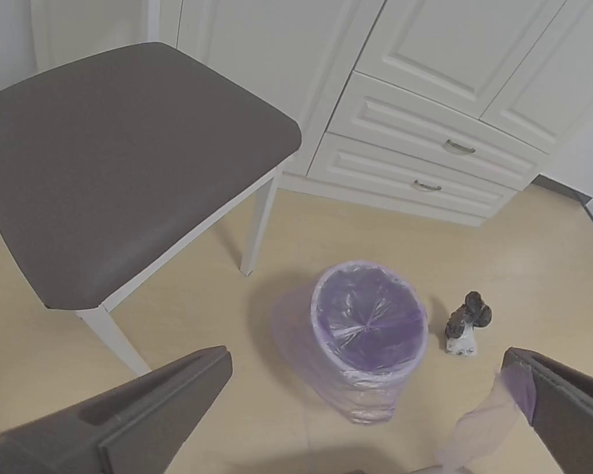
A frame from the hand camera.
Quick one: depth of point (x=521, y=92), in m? 0.615 m, roughly.
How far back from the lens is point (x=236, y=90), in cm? I'd estimate 45.0 cm.
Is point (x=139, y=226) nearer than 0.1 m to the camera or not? Nope
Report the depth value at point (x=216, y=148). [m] Looks like 0.360 m.
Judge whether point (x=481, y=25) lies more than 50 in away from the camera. Nope
